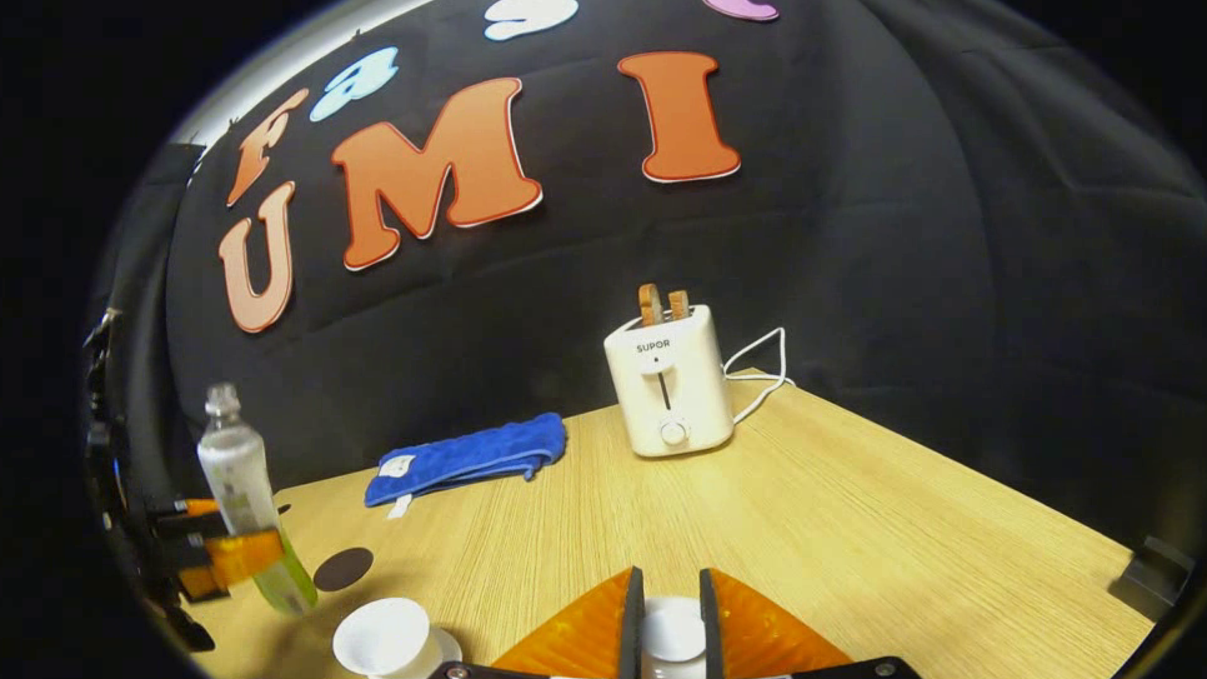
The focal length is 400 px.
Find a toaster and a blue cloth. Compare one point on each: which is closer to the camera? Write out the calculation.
Toaster: pixel (667, 379), depth ≈ 43.0 cm
Blue cloth: pixel (471, 453), depth ≈ 56.5 cm
Comparison: 43.0 < 56.5
Closer: toaster
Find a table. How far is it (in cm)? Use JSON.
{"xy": [862, 525], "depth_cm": 26.0}
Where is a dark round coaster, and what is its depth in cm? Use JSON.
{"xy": [344, 569], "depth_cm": 31.5}
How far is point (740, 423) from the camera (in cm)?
52.1
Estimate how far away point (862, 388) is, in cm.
65.1
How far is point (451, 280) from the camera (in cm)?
56.8
